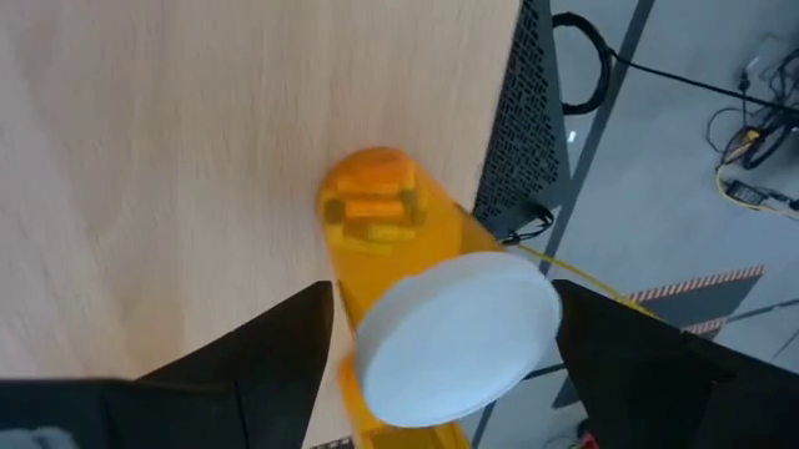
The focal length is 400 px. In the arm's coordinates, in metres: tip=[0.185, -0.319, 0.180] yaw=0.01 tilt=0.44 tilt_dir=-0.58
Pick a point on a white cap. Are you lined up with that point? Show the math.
White cap: pixel (458, 328)
Spot straight below the gripper: (440, 294)
Gap right in the image: about -0.010 m, after correcting for the viewing angle (in raw pixels, the point is right of the landing spot)
Gap up in the image: about 0.019 m, after correcting for the viewing angle (in raw pixels, the point is below the landing spot)
Image right, in the arm's axes = (cos(yaw), sin(yaw)) = (cos(0.01), sin(0.01)) = (1.000, 0.010)
Image up, in the arm's axes = (-sin(yaw), cos(yaw)) = (-0.010, 1.000)
Move = gap right * image right + gap up * image up = -0.010 * (1.000, 0.010) + 0.019 * (-0.010, 1.000) = (-0.010, 0.019) m
Goal = tip + move = (0.185, -0.319) + (-0.010, 0.019) = (0.175, -0.300) m
Length of the move = sqrt((-0.010)^2 + 0.019^2) = 0.021 m
Lined up (within 0.02 m)? 0.021 >= 0.02, so no
